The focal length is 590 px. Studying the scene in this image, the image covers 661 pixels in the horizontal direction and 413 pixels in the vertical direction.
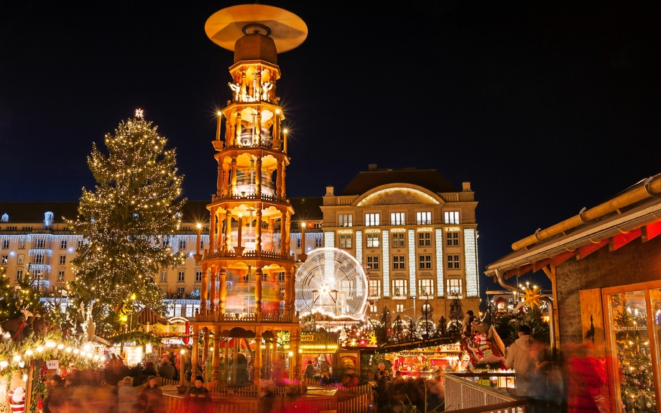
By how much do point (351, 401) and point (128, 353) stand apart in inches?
583

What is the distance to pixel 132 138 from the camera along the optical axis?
36.2 meters

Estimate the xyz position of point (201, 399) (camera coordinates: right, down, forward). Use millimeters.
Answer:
(-2614, 3917, 12039)

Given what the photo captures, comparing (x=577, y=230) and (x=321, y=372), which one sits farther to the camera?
(x=321, y=372)

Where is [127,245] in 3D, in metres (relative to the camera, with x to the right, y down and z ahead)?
(-11.66, 2.23, 34.12)

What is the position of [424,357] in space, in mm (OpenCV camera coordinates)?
(3445, 5544, 21828)

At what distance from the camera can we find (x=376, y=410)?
51.6 feet

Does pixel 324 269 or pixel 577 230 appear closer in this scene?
pixel 577 230

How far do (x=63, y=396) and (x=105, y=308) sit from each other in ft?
91.8

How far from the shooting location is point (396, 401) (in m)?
14.5

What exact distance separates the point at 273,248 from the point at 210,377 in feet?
13.7

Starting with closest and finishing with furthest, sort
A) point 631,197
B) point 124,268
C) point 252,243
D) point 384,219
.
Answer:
1. point 631,197
2. point 252,243
3. point 124,268
4. point 384,219

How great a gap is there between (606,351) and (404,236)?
198ft

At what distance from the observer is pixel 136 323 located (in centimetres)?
3105

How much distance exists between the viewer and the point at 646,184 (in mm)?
5512

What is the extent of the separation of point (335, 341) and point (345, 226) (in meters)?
46.5

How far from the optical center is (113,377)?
59.4 ft

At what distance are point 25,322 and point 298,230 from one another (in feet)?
201

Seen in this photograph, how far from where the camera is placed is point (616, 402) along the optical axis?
7934 millimetres

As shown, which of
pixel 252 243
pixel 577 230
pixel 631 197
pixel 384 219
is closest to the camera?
pixel 631 197

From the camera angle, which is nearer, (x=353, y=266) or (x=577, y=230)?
(x=577, y=230)

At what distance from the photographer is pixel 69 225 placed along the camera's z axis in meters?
33.8

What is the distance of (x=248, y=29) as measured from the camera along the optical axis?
1981 cm
